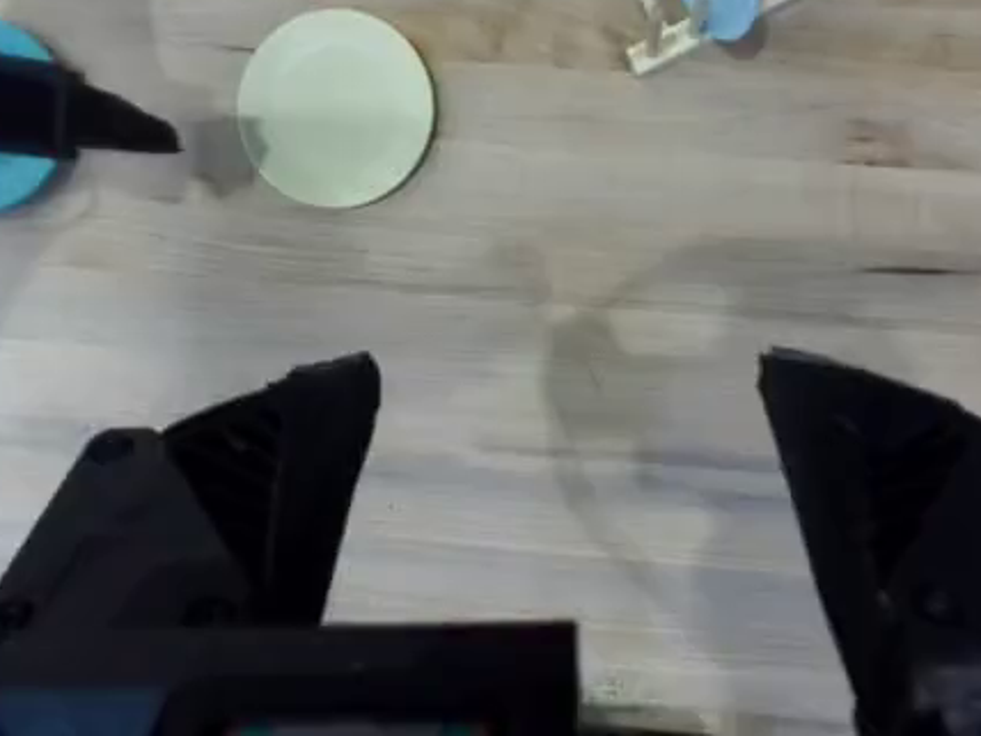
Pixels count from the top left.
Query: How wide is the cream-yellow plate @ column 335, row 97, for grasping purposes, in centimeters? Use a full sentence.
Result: From the image, the width of the cream-yellow plate @ column 335, row 97 is estimated at 11.7 cm.
